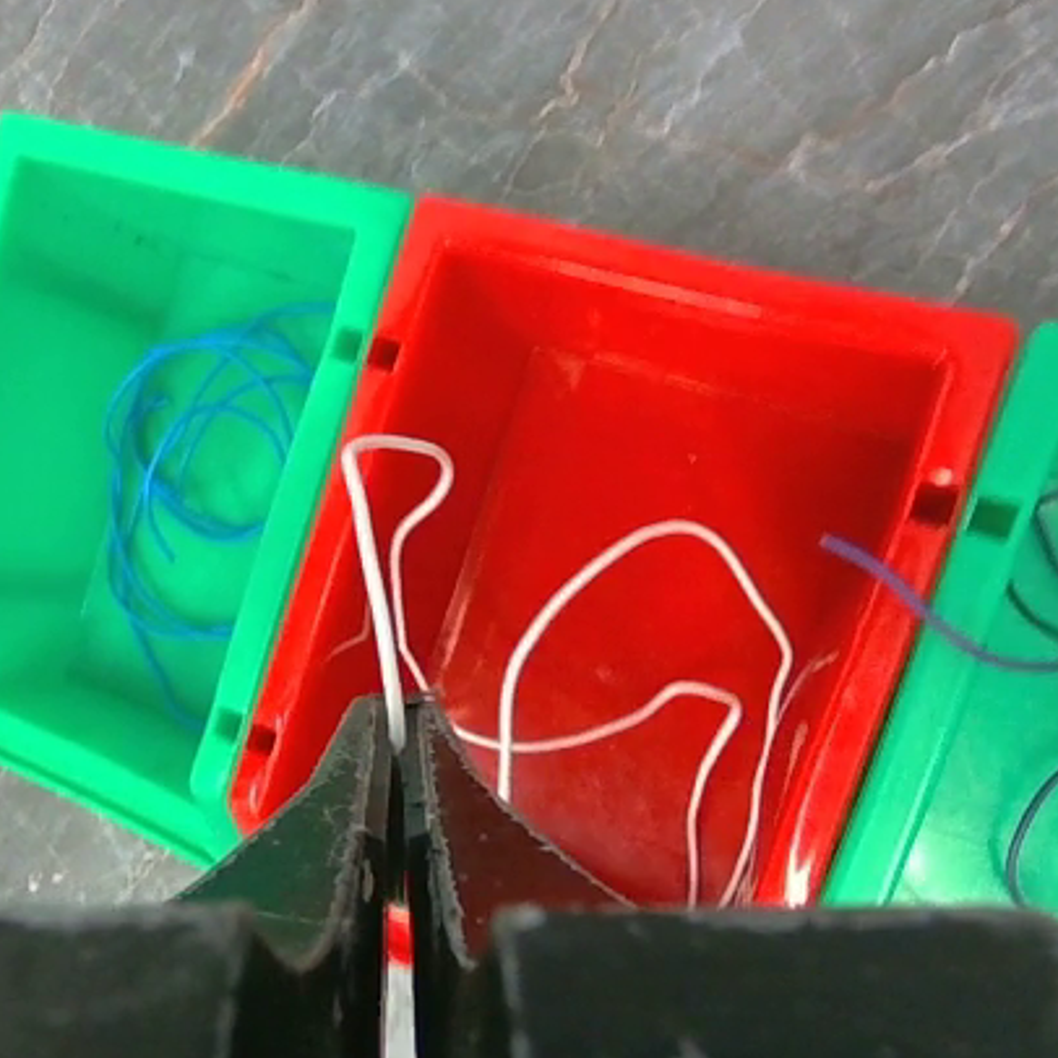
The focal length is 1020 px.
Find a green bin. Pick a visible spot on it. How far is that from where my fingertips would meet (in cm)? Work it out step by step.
Where the fingertips would meet: at (394, 726), depth ≈ 14.9 cm
Green bin: at (110, 246), depth ≈ 28.7 cm
Forward = object depth - fingertip depth = 28.7 - 14.9 = 13.8 cm
Right of the fingertips ≈ -8.2 cm
Down from the fingertips ≈ -11.9 cm
Distance = √(forward² + right² + down²) = √(13.8² + (-8.2)² + (-11.9)²) = 20.0 cm
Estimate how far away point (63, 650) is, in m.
0.330
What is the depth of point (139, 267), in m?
0.300
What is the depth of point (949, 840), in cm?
24.2
